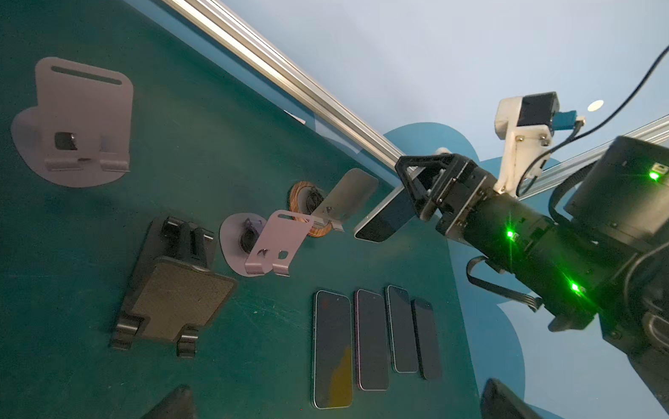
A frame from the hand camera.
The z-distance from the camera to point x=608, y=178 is 19.3 cm.
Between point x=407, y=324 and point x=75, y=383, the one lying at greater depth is point x=407, y=324.
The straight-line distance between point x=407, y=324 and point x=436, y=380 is 12.5 cm.
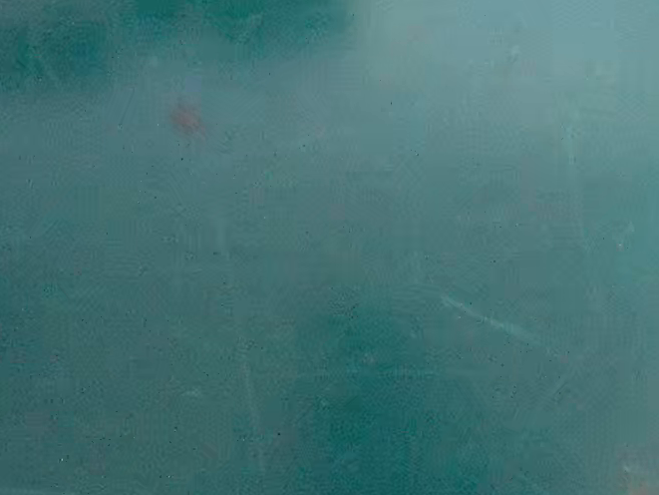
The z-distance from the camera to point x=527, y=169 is 9.6 cm.
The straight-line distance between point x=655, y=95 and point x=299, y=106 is 5.0 cm.
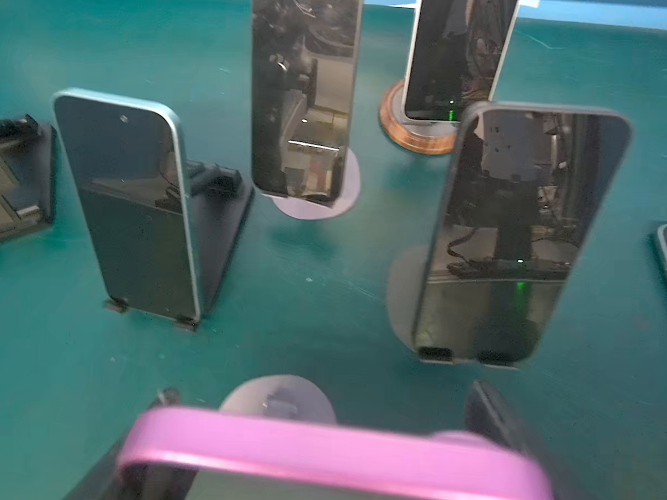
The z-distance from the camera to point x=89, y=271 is 29.5 cm.
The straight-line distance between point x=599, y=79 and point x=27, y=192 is 57.0 cm.
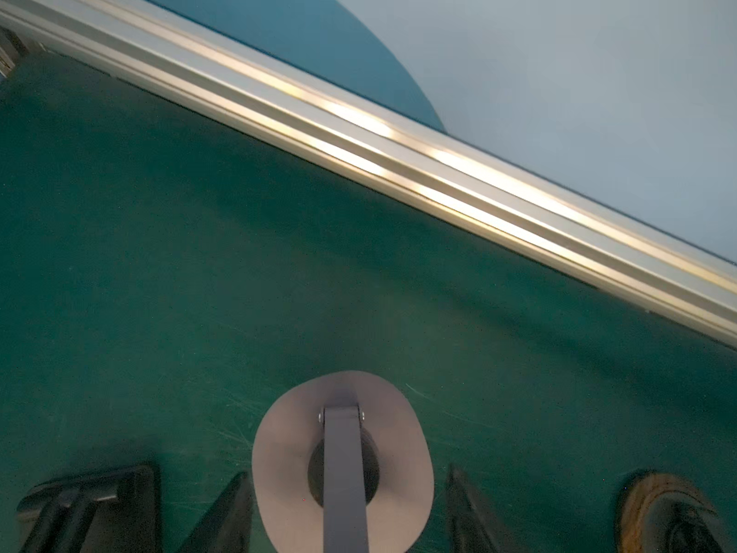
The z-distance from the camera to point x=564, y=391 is 26.2 cm.
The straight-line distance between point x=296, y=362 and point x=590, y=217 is 21.6 cm.
